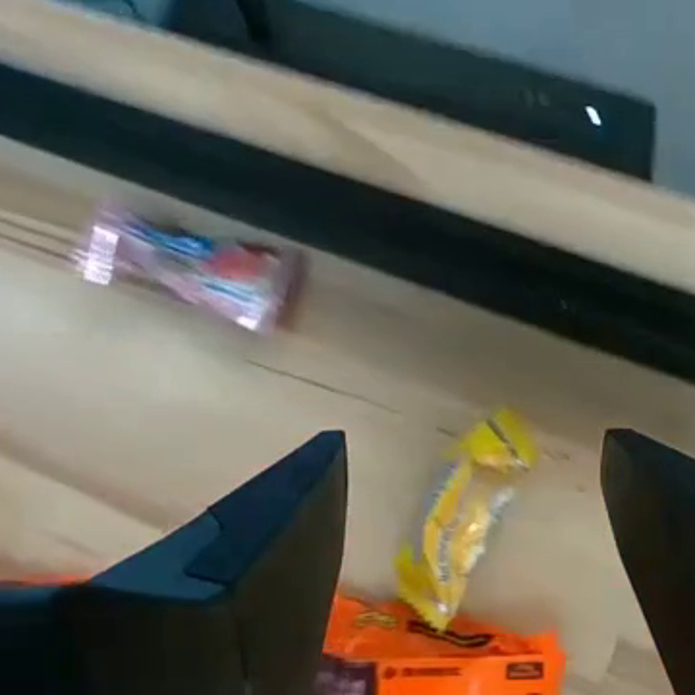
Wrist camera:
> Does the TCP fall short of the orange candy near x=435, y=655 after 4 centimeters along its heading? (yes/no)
No.
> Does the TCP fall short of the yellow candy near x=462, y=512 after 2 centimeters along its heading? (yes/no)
Yes.
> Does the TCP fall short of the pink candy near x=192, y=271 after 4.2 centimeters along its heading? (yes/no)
Yes.
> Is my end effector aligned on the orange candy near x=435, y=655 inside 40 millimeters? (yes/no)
No.
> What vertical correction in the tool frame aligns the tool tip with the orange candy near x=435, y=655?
6.6 centimeters down.
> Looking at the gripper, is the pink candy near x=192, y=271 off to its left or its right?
Left.
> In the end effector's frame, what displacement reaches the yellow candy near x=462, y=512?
0.2 centimeters to the left, 3.9 centimeters down, 4.0 centimeters forward.
